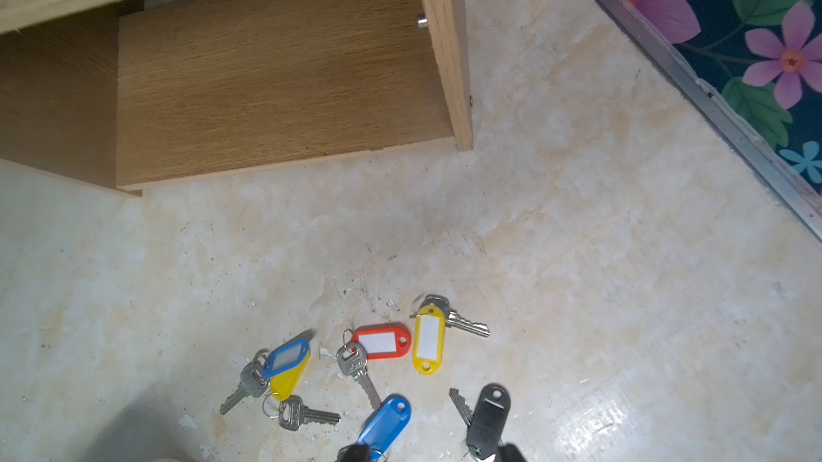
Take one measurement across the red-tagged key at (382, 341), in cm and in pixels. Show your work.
True size ~ 4.2 cm
Edges: (358, 343), (411, 339)
Size in pixels = sqrt((411 - 358)**2 + (343 - 339)**2) = 53 px
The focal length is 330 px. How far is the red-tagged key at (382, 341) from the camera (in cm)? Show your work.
Distance = focal length * true size / size in pixels = 330 * 4.2 / 53 = 26.2 cm
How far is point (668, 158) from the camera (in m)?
0.229
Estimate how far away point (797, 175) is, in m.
0.213
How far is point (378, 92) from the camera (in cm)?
24.8
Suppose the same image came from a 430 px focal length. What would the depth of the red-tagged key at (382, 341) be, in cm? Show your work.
Distance = focal length * true size / size in pixels = 430 * 4.2 / 53 = 34.1 cm
